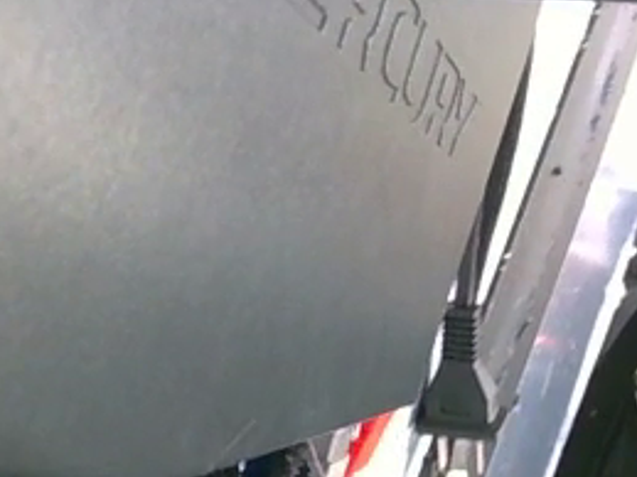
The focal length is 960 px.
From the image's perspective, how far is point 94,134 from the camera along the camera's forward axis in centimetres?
6.9

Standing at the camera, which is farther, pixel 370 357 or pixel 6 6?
pixel 370 357

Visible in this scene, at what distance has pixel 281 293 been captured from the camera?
0.111m

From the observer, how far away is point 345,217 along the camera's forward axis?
12.4 centimetres

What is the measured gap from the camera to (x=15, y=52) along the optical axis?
59 millimetres

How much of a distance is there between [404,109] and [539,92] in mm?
211

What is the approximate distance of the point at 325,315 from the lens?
128 mm

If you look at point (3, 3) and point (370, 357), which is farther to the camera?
point (370, 357)

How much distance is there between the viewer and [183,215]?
0.084 metres

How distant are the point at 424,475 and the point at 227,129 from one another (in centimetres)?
26.5

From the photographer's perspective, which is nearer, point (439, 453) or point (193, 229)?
point (193, 229)

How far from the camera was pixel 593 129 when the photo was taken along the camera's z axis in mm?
442

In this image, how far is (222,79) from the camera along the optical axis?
3.31 inches

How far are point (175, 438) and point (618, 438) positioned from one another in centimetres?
94.8

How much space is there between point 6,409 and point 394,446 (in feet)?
0.776

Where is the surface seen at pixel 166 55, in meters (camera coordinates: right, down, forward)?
(-0.012, -0.014, 0.075)

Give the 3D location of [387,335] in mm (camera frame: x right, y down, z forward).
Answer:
(11, 17, 162)

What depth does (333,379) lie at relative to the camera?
14.1cm

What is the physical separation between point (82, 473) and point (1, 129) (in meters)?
0.035

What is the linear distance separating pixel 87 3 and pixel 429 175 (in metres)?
0.098

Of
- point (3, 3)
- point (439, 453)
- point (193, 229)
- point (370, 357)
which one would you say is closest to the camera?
point (3, 3)

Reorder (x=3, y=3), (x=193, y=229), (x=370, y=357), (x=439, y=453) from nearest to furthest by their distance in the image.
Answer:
(x=3, y=3)
(x=193, y=229)
(x=370, y=357)
(x=439, y=453)

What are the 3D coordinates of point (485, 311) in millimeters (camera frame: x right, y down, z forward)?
(62, 28, 363)
